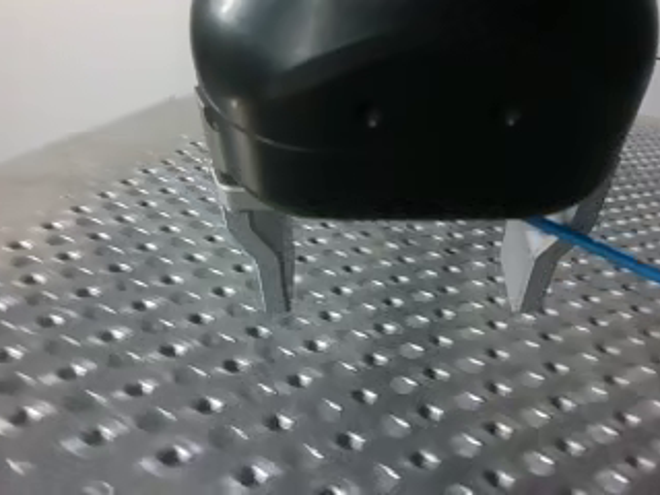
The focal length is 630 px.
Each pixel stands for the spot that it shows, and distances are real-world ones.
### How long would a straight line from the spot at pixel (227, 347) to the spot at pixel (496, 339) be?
95 millimeters

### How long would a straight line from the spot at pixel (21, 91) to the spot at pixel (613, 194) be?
1316 millimeters

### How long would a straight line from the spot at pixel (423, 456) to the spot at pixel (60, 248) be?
158 millimeters

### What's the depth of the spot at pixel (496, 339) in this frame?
222 millimeters

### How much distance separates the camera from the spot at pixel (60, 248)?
242 millimeters

